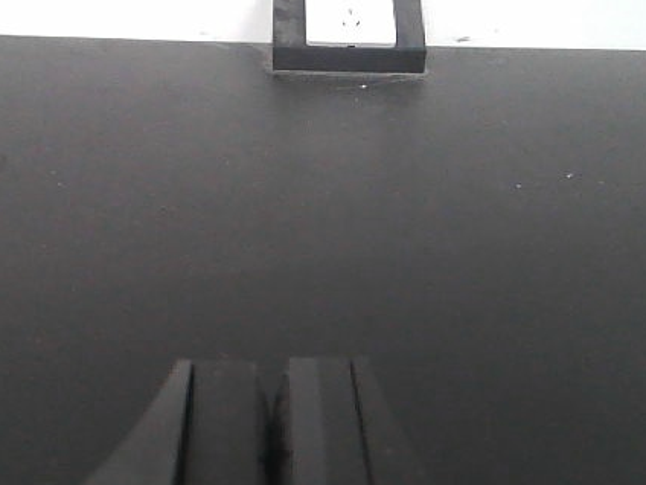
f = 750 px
### At what distance from the camera does point [236, 197] appear? Use centimetres. Tell me briefly.
Looks like 47.6 cm.

### What's the camera depth reading for point [255, 382]? Use centimetres. Tell me briefly.
Roughly 11.0 cm from the viewpoint.

### What's the z-distance of point [482, 86] from the camera? Use centimetres. Tell me briefly.
Roughly 69.4 cm from the viewpoint.

### Please compute the straight-line distance between point [43, 86] and point [255, 382]. Use centimetres. Tell me briefly.
Around 58.4 cm, point to point.

